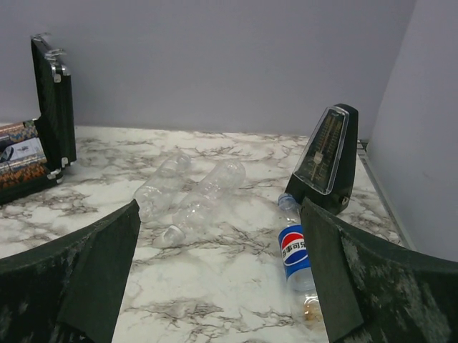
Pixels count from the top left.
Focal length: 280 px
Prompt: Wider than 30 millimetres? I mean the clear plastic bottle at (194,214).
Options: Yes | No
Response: Yes

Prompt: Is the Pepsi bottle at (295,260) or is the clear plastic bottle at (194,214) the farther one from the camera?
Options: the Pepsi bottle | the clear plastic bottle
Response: the clear plastic bottle

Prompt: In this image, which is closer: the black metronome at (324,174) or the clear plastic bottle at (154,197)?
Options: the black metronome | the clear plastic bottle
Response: the black metronome

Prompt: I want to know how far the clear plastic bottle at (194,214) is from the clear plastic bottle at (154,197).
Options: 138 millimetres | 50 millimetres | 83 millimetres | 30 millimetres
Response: 138 millimetres

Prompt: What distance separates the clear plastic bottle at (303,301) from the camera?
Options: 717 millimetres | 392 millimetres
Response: 392 millimetres

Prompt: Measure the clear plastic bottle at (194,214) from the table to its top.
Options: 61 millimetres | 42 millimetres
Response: 61 millimetres

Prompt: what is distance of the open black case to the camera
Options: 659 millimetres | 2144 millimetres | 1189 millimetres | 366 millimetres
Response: 659 millimetres

